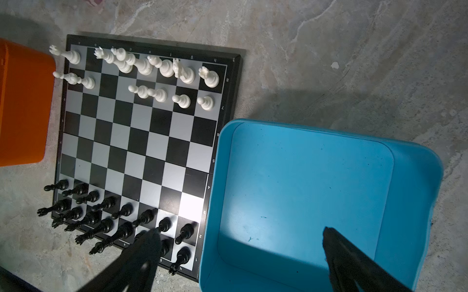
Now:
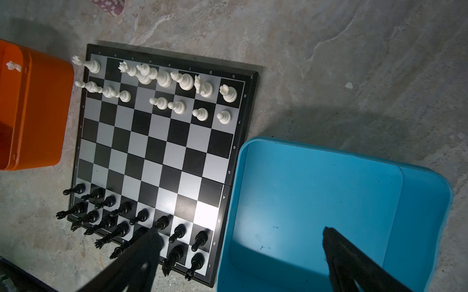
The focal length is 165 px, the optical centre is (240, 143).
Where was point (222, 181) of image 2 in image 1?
[207, 170]
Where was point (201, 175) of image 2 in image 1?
[185, 165]
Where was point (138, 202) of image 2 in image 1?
[122, 196]
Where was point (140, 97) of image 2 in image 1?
[121, 87]
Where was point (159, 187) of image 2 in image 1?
[143, 180]
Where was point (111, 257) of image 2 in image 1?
[91, 252]
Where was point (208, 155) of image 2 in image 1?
[191, 143]
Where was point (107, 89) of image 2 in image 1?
[88, 79]
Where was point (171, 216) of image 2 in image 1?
[156, 209]
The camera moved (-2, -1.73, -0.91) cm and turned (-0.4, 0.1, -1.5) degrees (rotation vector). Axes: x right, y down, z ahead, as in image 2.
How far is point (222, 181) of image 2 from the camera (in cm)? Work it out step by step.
Match in image 1: (207, 170)
Lens distortion: small
Without the rotation = (207, 170) rotated by (0.4, -0.1, 1.5) degrees = (206, 168)
Disparity in x = 206 - 222 = -16 px
Pixels from centre = 206 - 240 = -34 px
Depth = (focal length * move right - pixels from centre * move ahead) / disparity = (165 * (-2) - (-34) * (-0.91)) / (-16) = (-330 - 30.94) / (-16) = -360.94 / (-16) = 22.6 cm
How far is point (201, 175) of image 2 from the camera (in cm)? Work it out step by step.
Match in image 1: (185, 165)
Lens distortion: small
Without the rotation = (185, 165) rotated by (0.4, -0.1, 1.5) degrees = (184, 162)
Disparity in x = 184 - 201 = -17 px
Pixels from centre = 184 - 240 = -56 px
Depth = (focal length * move right - pixels from centre * move ahead) / disparity = (165 * (-2) - (-56) * (-0.91)) / (-17) = (-330 - 50.96) / (-17) = -380.96 / (-17) = 22.4 cm
